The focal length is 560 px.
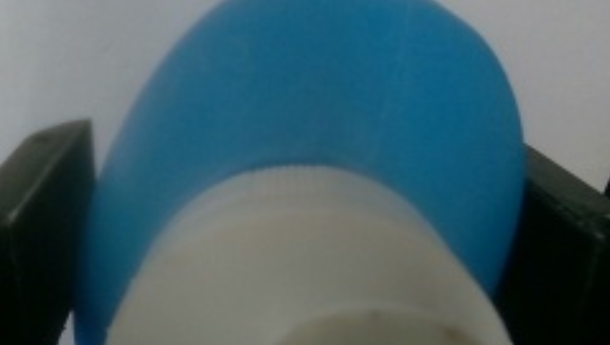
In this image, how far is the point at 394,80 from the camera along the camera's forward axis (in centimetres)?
8.2

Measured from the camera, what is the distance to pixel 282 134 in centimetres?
7.5

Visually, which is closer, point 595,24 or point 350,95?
point 350,95

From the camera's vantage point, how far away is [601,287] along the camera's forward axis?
0.081 meters

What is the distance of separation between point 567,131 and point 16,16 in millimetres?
227

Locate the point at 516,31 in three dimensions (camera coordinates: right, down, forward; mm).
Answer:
(80, -54, 225)

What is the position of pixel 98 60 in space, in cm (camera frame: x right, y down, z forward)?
(-8.4, -4.6, 21.5)

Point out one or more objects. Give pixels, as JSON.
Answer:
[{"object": "white cap", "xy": [305, 333]}]

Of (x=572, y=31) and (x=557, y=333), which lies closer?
(x=557, y=333)

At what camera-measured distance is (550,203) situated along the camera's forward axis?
0.285 ft

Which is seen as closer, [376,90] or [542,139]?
[376,90]

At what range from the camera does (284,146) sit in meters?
0.074

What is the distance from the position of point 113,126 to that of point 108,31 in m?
0.039

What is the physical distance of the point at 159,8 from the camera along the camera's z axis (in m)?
0.211

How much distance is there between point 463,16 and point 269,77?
0.165m

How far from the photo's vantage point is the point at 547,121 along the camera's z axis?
0.236m

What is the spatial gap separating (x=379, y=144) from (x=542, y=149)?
0.598ft

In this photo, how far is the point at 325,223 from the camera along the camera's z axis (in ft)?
0.198
